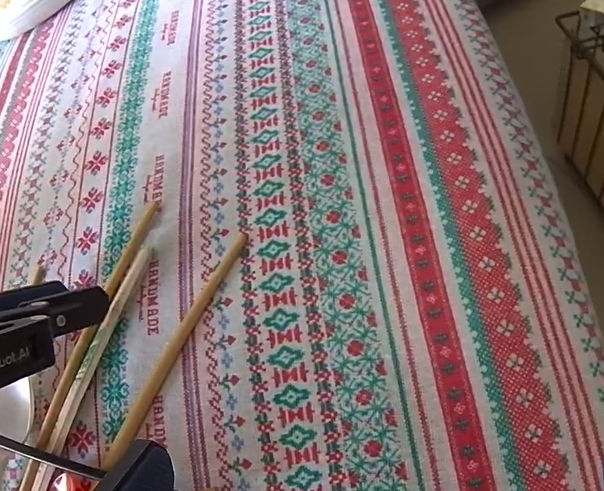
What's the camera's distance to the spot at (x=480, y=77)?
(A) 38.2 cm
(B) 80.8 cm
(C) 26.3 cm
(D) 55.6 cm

C

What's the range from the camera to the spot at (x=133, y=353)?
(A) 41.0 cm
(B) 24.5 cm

B

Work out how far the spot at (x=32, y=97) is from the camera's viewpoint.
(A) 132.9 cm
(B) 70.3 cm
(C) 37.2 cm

C

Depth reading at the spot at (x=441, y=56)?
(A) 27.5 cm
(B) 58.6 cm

A

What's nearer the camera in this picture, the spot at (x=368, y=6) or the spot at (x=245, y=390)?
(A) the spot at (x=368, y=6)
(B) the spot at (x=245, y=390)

B

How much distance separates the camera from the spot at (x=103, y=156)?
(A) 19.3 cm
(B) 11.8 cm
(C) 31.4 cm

C

